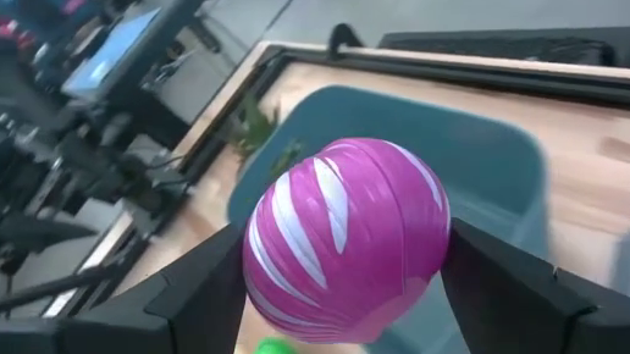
Query: Do you know how wide the magenta striped ball is? Measure in mm.
Result: Roughly 50mm.
Query: For this photo, is the teal tub or the magenta striped ball closer to the camera?
Result: The magenta striped ball.
Query: Please determine how far apart the magenta striped ball near x=348, y=225 and the teal tub near x=481, y=153 are. Measure in mm.
Result: Roughly 279mm.
